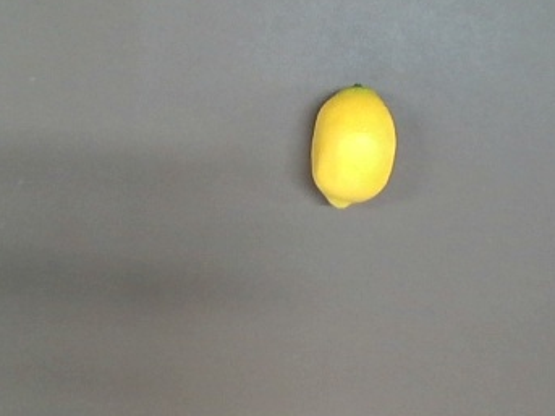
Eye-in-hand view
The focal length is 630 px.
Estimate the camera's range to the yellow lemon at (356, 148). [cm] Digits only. 45.3
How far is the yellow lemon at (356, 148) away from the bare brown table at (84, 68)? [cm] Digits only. 21.4
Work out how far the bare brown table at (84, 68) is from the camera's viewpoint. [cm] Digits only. 48.4
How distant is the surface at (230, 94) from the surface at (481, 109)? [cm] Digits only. 19.7
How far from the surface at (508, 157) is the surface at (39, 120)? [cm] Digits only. 37.1
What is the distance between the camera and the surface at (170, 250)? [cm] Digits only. 51.4
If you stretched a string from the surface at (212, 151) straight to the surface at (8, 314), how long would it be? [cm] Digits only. 22.2
